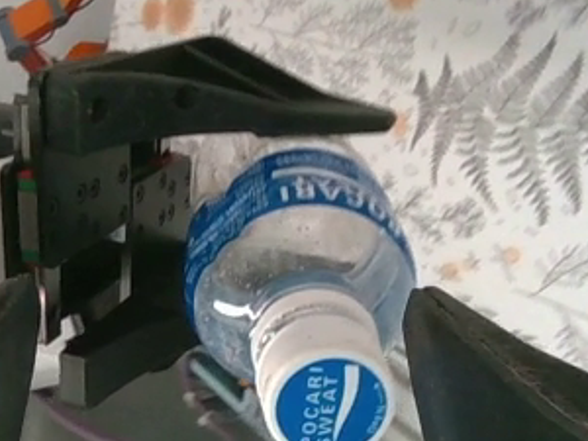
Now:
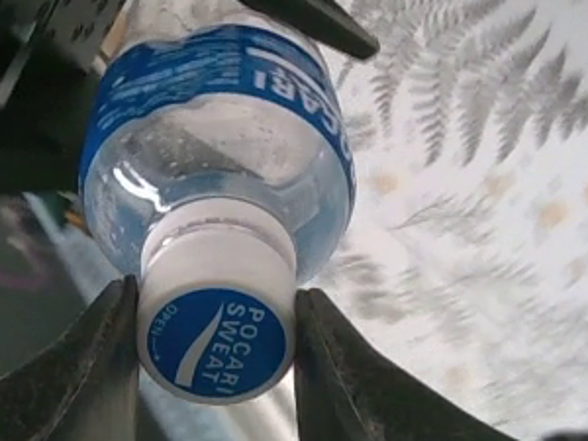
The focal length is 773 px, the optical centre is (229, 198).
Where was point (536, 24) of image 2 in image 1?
[587, 64]
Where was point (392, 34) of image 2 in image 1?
[463, 120]
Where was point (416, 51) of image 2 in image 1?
[491, 127]
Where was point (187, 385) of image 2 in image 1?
on the gripper
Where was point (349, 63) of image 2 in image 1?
[436, 159]
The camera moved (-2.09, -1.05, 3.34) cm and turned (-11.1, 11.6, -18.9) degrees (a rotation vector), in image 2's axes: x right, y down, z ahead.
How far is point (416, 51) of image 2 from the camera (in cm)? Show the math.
In image 1: (491, 127)
Lens distortion: small
Corrected for the turn = (491, 127) rotated by (11.1, -11.6, 18.9) degrees = (365, 44)
Disparity in x = 365 - 416 = -51 px
Pixels from centre = 365 - 229 = 136 px
Depth = (focal length * move right - pixels from centre * move ahead) / disparity = (773 * (-2.09) - 136 * 3.34) / (-51) = (-1615.57 - 454.24) / (-51) = -2069.81 / (-51) = 40.6 cm
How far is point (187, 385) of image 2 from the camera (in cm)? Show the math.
In image 1: it moves with the camera, so can't triangulate
Depth: about 9.3 cm
